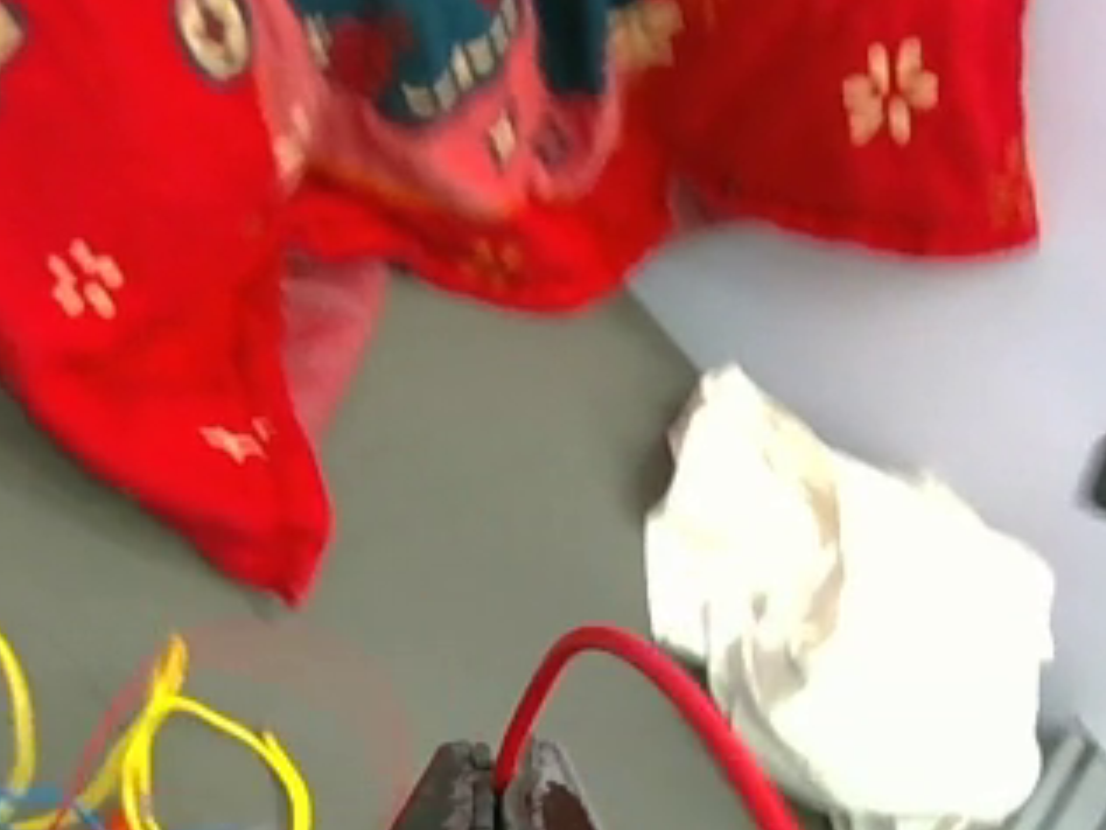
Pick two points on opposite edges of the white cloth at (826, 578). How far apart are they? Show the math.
Real size ≈ 24.8 cm
Endpoints: (680, 417), (1025, 799)
Size in pixels = √((1025 − 680)² + (799 − 417)²) = 515 px
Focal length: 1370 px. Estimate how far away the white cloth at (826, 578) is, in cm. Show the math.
Distance = focal length × real size / size in pixels = 1370 × 24.8 / 515 = 66.0 cm
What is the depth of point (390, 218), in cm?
62.6
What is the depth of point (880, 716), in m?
0.599
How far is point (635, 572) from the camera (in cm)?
64.7
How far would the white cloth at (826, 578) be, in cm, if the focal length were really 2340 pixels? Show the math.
Distance = focal length × real size / size in pixels = 2340 × 24.8 / 515 = 112.7 cm
